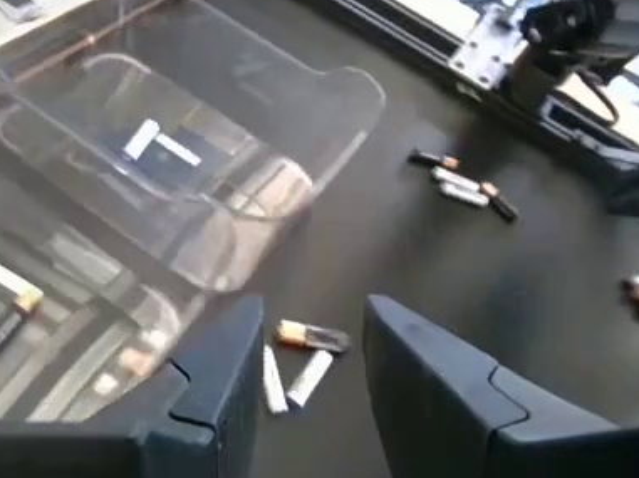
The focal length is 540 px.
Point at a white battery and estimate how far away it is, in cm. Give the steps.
Pixel: (309, 379)
Edges: (293, 401), (326, 351)
Span in pixels = √((326 - 293)² + (401 - 351)²) = 60 px
Real span ≈ 4.1 cm
Depth = focal length × real span / span in pixels = 540 × 4.1 / 60 = 36.9 cm
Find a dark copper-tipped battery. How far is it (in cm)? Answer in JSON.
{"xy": [7, 329], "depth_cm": 32.6}
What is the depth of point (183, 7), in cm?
55.5
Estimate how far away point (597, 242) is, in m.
0.51
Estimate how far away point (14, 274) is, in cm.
34.5
